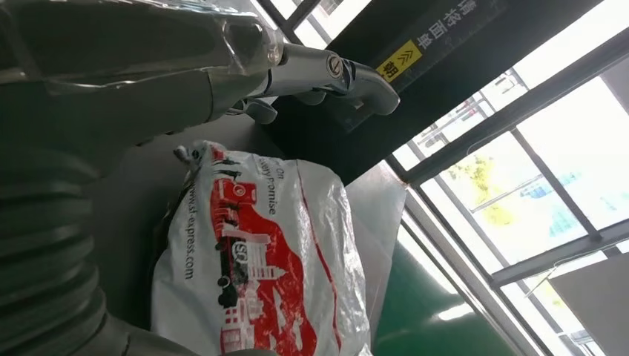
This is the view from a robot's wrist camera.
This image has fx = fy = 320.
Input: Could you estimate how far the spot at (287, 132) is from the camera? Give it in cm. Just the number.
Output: 38.6
